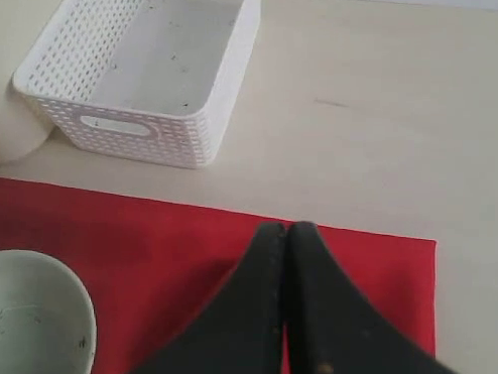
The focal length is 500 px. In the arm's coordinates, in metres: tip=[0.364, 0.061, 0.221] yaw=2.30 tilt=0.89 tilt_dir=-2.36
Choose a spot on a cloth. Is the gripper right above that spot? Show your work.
Cloth: at (151, 260)
Spot straight below the gripper: (300, 358)
Gap right in the image ~ -0.106 m
Gap up in the image ~ 0.064 m
Image right, in the arm's axes = (cos(yaw), sin(yaw)) = (cos(2.30), sin(2.30)) = (-0.666, 0.746)
Image up, in the arm's axes = (-sin(yaw), cos(yaw)) = (-0.746, -0.666)
Move = gap right * image right + gap up * image up = -0.106 * (-0.666, 0.746) + 0.064 * (-0.746, -0.666) = (0.023, -0.122) m
Goal = tip + move = (0.364, 0.061) + (0.023, -0.122) = (0.387, -0.061) m
Distance to move = sqrt(0.023**2 + (-0.122)**2) = 0.124 m
Lined up (within 0.02 m)? 0.124 >= 0.02, so no
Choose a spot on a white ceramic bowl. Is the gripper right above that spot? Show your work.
White ceramic bowl: at (28, 316)
Spot straight below the gripper: (300, 358)
Gap right in the image ~ -0.183 m
Gap up in the image ~ 0.026 m
Image right, in the arm's axes = (cos(yaw), sin(yaw)) = (cos(2.30), sin(2.30)) = (-0.666, 0.746)
Image up, in the arm's axes = (-sin(yaw), cos(yaw)) = (-0.746, -0.666)
Move = gap right * image right + gap up * image up = -0.183 * (-0.666, 0.746) + 0.026 * (-0.746, -0.666) = (0.102, -0.154) m
Goal = tip + move = (0.364, 0.061) + (0.102, -0.154) = (0.466, -0.093) m
Distance to move = sqrt(0.102**2 + (-0.154)**2) = 0.185 m
Lined up (within 0.02 m)? 0.185 >= 0.02, so no
